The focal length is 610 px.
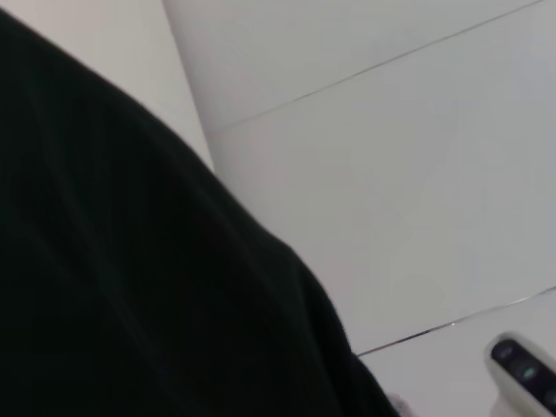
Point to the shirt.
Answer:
(116,306)

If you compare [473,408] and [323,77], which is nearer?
[473,408]

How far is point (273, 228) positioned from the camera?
795 mm

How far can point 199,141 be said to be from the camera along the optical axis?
0.776m

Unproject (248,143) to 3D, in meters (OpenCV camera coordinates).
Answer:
(-0.039, -0.087, 0.828)

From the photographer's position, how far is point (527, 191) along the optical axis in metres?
0.744

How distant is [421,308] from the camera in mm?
734

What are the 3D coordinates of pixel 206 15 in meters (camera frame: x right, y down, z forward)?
(-0.102, -0.275, 0.885)

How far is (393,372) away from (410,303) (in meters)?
0.083

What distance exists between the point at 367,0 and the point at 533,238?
0.380 m

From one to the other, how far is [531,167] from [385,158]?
0.567 ft

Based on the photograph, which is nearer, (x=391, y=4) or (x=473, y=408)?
(x=473, y=408)

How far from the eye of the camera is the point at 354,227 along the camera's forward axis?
77.2 centimetres

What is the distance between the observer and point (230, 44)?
0.867 m

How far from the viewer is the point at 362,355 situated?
737mm

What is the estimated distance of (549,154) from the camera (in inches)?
29.48

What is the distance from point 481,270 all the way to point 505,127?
0.180m
